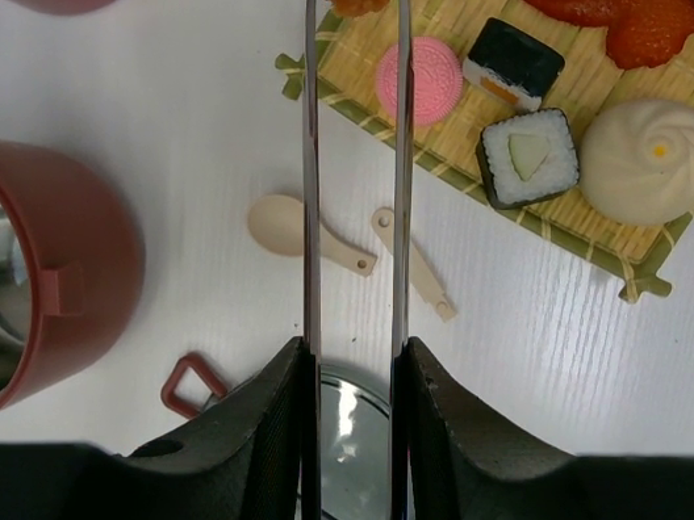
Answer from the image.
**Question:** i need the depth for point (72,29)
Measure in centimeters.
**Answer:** Looks like 31.5 cm.

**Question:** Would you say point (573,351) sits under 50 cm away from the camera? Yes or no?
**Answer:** yes

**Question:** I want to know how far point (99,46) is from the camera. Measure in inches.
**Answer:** That's 12.3 in.

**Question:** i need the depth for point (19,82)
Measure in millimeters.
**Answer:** 326 mm.

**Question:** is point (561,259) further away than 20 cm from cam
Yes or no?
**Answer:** yes

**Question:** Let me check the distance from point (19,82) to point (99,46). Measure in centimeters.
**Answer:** I get 6.0 cm.

